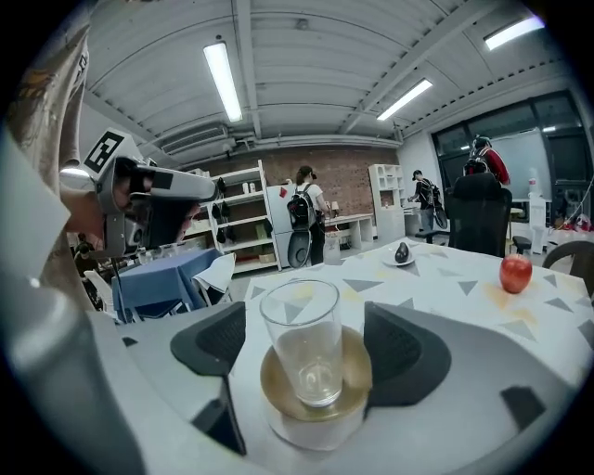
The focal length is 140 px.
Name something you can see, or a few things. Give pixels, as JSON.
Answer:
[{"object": "glass", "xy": [302, 346]}]

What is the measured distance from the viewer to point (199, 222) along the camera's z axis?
7.203 ft

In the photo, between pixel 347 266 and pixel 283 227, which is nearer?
pixel 347 266

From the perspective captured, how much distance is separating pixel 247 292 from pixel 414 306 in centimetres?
41.1

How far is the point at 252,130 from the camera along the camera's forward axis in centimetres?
241.1

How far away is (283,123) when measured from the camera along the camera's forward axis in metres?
2.460

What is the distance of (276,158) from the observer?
288.2 cm

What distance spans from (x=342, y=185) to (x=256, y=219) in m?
2.168

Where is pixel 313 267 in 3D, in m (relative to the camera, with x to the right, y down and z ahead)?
(0.044, 0.115, 0.502)

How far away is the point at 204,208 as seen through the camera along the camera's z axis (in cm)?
242.7

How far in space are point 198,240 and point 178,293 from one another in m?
2.106

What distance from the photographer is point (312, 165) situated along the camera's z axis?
3.024 m

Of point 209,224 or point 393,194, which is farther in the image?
point 393,194

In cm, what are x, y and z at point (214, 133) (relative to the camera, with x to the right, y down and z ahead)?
(-153.0, -182.5, 193.2)

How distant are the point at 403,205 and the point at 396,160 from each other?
136.8 cm

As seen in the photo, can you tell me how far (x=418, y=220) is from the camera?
289.8cm

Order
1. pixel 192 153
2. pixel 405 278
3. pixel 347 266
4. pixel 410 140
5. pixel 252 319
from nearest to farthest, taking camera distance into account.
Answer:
pixel 252 319 → pixel 405 278 → pixel 347 266 → pixel 192 153 → pixel 410 140

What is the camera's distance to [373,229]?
11.150 ft
